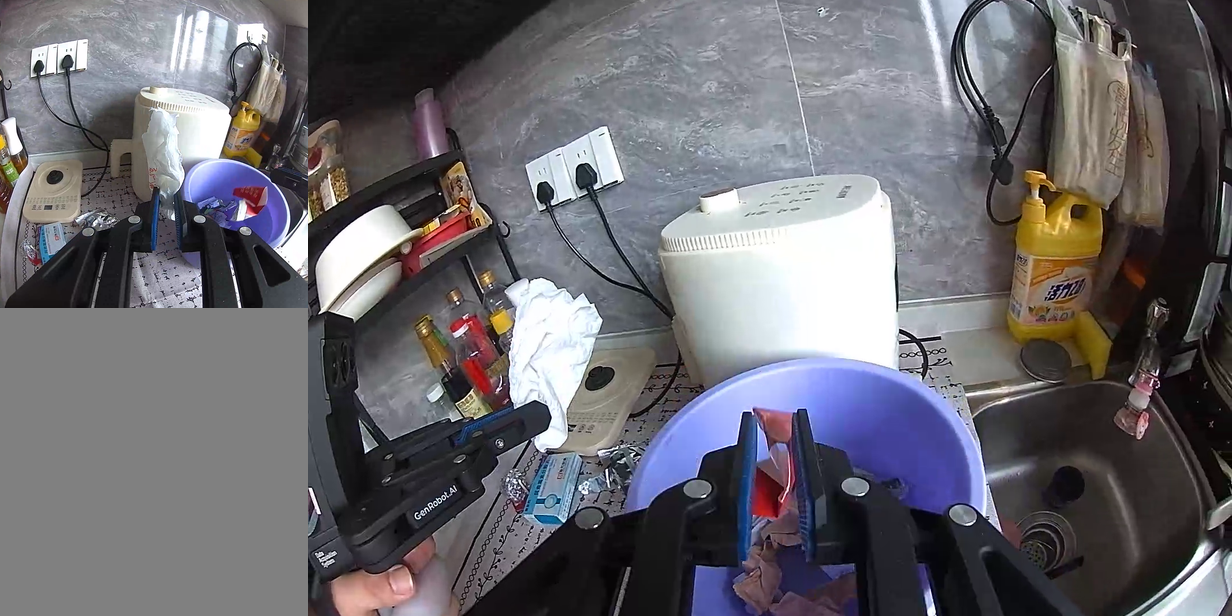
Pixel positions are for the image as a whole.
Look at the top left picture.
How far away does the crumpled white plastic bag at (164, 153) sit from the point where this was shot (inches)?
about 4.4 in
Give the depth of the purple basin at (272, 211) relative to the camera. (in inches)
about 7.7 in
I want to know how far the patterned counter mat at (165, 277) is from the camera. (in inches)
about 8.4 in
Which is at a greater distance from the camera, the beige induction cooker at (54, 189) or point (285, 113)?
point (285, 113)
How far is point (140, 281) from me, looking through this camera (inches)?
about 8.0 in
